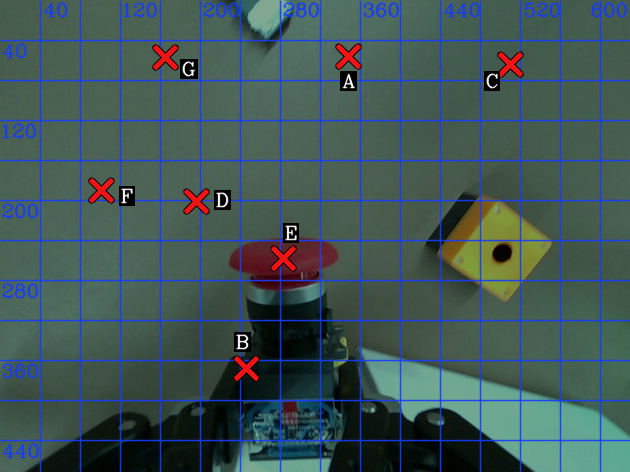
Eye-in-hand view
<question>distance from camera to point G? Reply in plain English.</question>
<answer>13.4 in, roughly.</answer>
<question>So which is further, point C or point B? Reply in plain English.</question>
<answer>The farther one is point C.</answer>
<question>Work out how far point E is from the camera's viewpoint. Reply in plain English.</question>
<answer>Point E sits about 5.3 in away.</answer>
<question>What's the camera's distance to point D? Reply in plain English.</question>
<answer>Roughly 14.9 in from the viewpoint.</answer>
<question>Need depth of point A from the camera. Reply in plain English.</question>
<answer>Looks like 14.1 in.</answer>
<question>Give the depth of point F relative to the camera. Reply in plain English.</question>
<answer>The depth is 14.3 in.</answer>
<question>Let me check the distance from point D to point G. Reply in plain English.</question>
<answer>approx 5.2 in</answer>
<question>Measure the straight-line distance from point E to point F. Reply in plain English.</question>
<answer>It's about 12.0 in.</answer>
